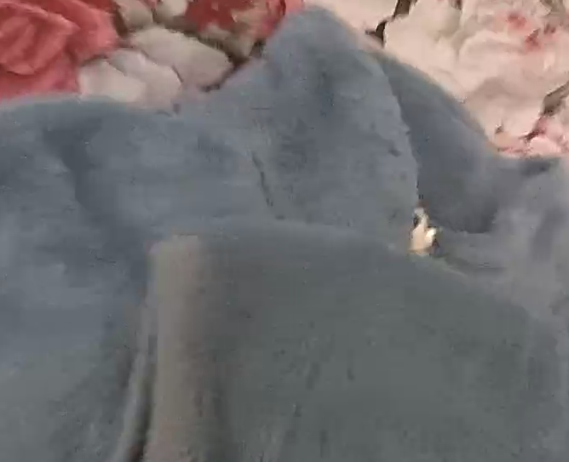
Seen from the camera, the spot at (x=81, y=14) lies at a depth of 6.9 inches.
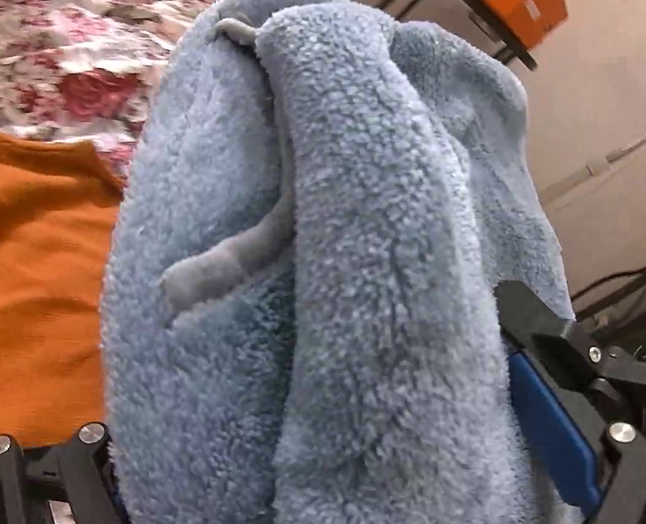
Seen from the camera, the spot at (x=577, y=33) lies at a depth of 28.0 inches.
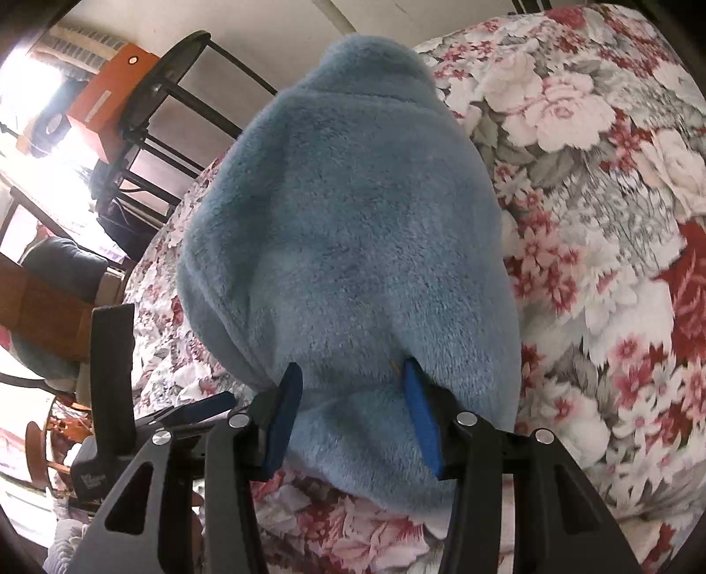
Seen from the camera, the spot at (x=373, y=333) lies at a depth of 4.3 inches.
